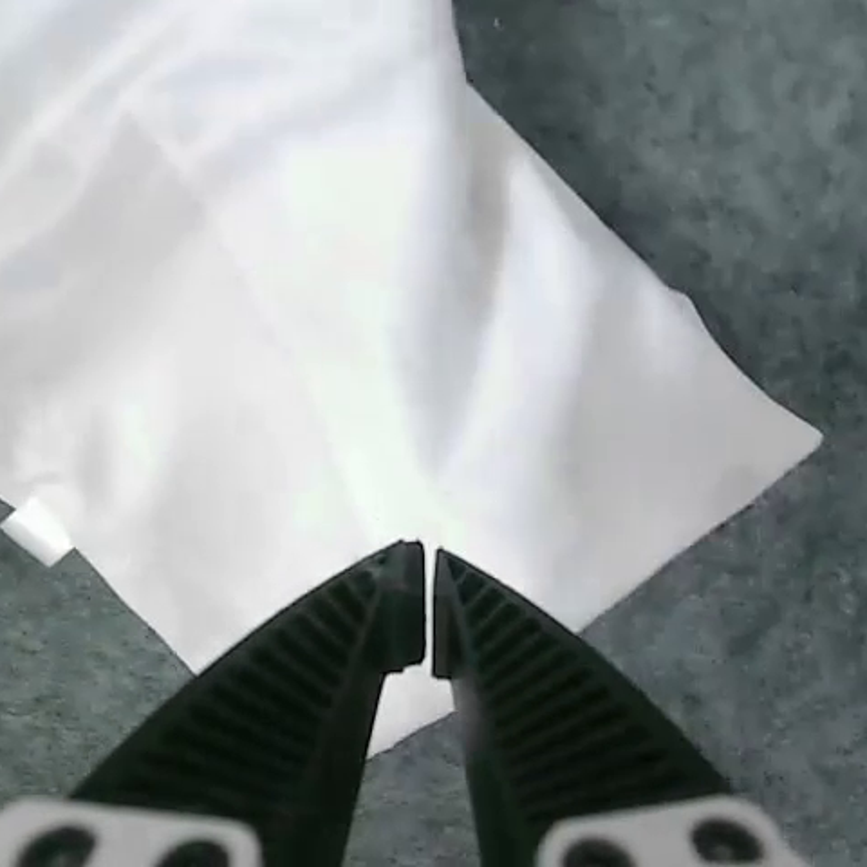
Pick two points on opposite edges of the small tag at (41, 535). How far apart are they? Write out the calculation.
True size: about 1.6 cm
Endpoints: (16, 510), (62, 556)
Size in pixels = sqrt((62 - 16)^2 + (556 - 510)^2) = 65 px
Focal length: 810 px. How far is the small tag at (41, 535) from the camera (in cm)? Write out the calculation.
Depth = focal length * true size / size in pixels = 810 * 1.6 / 65 = 19.9 cm
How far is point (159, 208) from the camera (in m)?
0.176
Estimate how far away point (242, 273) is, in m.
0.182
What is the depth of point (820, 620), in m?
0.220
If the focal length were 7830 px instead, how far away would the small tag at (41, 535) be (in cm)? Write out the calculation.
Depth = focal length * true size / size in pixels = 7830 * 1.6 / 65 = 192.7 cm
